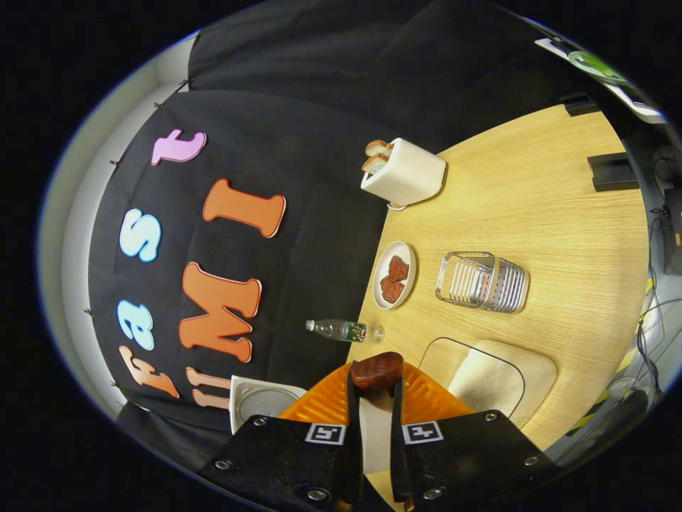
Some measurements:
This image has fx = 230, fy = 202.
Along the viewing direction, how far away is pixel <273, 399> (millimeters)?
454 millimetres
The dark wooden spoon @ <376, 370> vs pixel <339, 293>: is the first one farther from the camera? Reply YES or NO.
NO
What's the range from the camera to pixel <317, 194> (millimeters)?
771 millimetres
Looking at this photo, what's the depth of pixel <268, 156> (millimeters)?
713 millimetres
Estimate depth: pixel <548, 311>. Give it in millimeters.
189 millimetres
